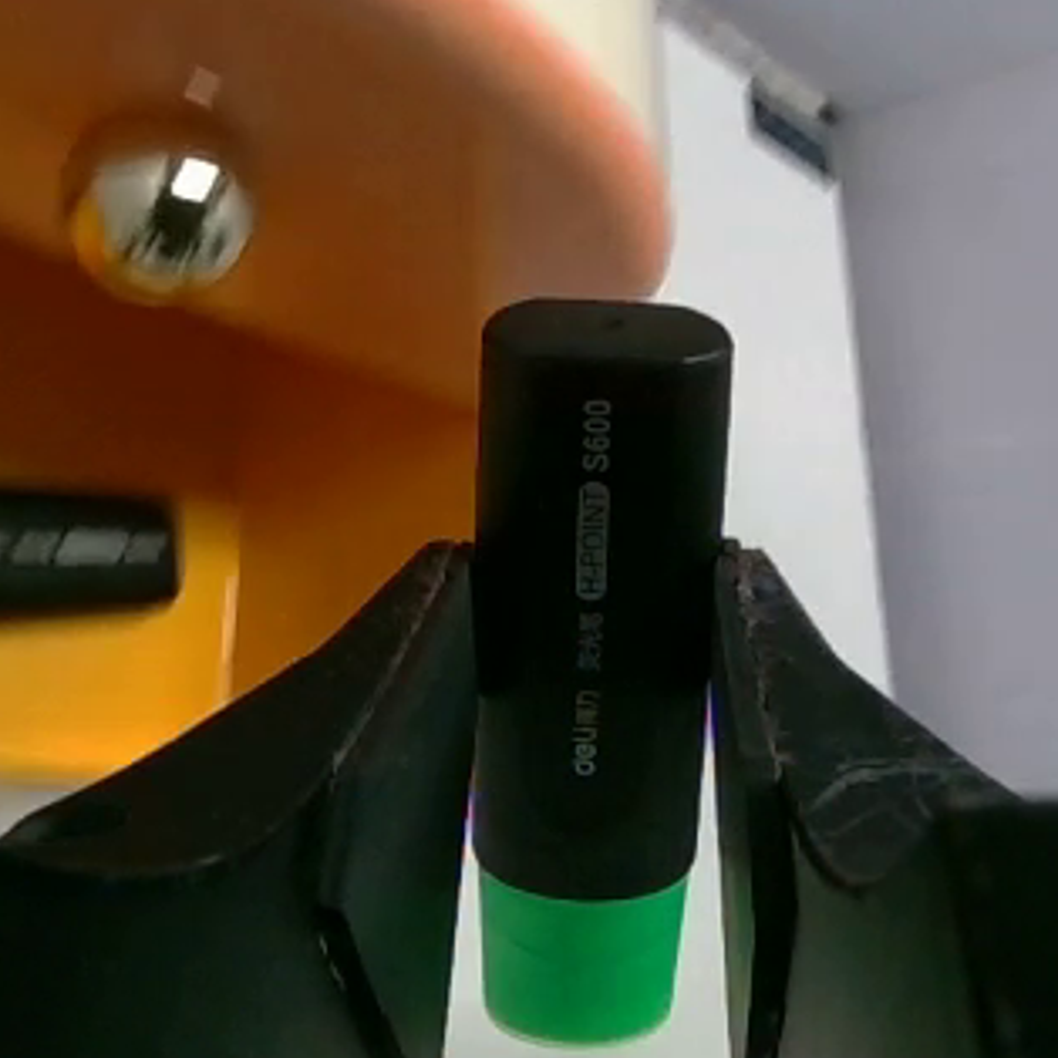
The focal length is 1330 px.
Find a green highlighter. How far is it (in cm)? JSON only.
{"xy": [608, 395], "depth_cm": 12.7}
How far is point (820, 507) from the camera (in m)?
0.77
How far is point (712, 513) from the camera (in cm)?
13.6
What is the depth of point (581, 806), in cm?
13.8
